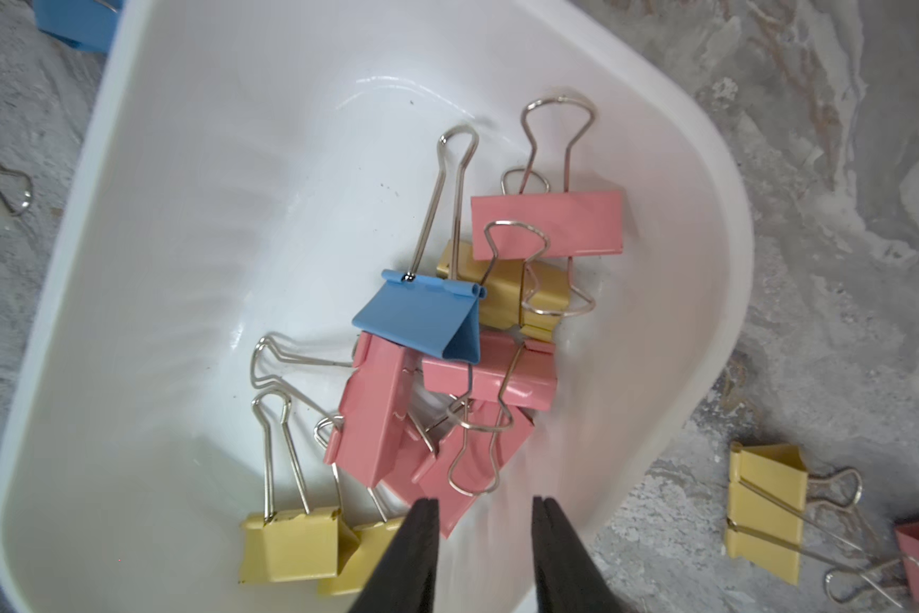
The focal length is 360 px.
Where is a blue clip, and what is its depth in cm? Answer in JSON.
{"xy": [422, 312], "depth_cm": 12.9}
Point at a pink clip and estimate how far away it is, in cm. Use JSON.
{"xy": [362, 449], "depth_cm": 14.1}
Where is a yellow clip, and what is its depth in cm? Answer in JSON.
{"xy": [291, 540], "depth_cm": 16.0}
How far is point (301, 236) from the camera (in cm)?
15.0
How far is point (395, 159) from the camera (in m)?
0.142
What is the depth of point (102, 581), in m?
0.136
